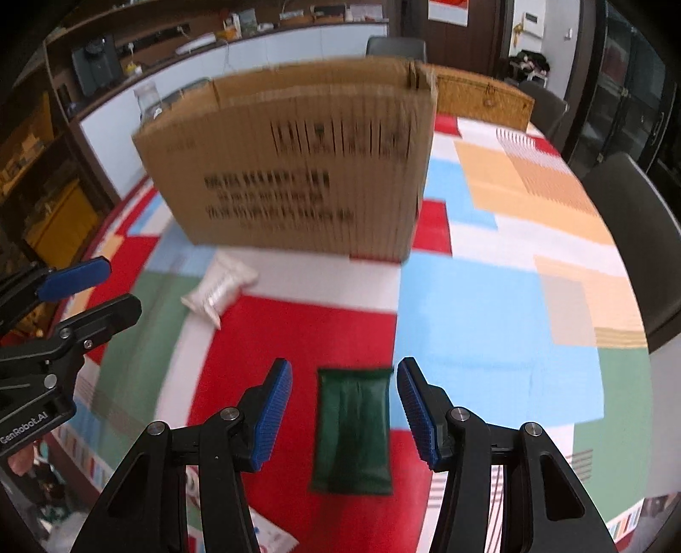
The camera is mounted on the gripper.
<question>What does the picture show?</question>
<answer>A robot gripper is poised over a table with a colourful patchwork-patterned cover, holding a cardboard box and small packets, with chairs and shelves around it.</answer>
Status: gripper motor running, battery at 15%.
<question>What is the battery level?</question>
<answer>It is at 15%.</answer>
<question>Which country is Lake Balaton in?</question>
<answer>Lake Balaton is in Hungary.</answer>
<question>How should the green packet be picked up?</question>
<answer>Gently, by its sides.</answer>
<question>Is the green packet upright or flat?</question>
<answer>Flat</answer>
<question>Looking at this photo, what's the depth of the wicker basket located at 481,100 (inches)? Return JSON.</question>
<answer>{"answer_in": 14.8}</answer>
